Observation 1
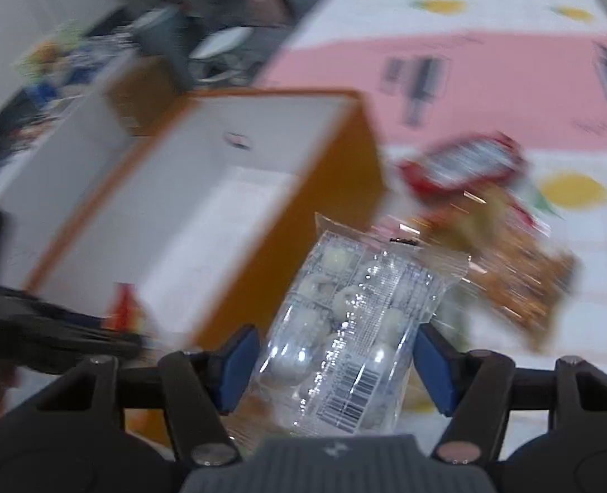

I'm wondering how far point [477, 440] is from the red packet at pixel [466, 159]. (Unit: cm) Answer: 32.2 cm.
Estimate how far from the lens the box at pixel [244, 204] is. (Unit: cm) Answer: 45.9 cm.
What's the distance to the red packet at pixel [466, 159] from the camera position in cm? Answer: 34.1 cm.
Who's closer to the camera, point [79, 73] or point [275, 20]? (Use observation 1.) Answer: Point [79, 73].
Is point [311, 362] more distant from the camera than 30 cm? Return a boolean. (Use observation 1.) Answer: False
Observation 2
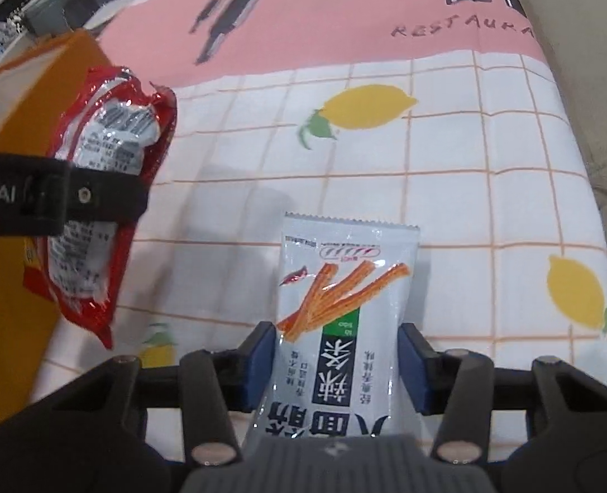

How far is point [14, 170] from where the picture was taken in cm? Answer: 9.2 cm.
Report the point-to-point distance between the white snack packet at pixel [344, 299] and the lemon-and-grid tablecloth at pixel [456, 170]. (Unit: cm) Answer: 12.4 cm.
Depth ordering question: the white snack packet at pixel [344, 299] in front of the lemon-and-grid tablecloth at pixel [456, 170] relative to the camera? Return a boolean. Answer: True
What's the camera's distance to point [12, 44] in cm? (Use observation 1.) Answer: 131.6 cm.
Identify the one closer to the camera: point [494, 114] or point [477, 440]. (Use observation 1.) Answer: Point [477, 440].
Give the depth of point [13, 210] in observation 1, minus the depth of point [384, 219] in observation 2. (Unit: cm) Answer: 102.3 cm.
